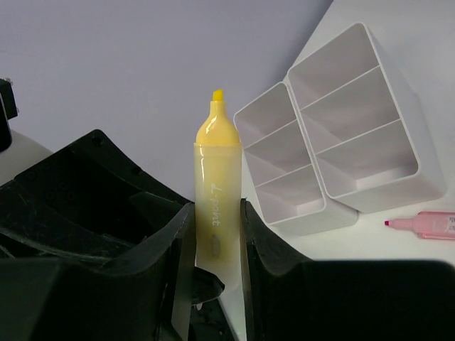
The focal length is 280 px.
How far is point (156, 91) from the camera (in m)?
0.51
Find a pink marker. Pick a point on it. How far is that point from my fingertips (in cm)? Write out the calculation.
Where the fingertips would meet: at (219, 209), depth ≈ 14.9 cm
Pink marker: at (435, 225), depth ≈ 26.5 cm
Ahead = object depth − fingertip depth = 26.5 − 14.9 = 11.6 cm
Right of the fingertips ≈ 20.2 cm
Down from the fingertips ≈ 3.1 cm
Straight-line distance = √(ahead² + right² + down²) = √(11.6² + 20.2² + 3.1²) = 23.5 cm
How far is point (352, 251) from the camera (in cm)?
33.2
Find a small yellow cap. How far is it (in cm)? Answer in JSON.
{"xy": [215, 99], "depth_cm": 13.4}
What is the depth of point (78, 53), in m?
0.44
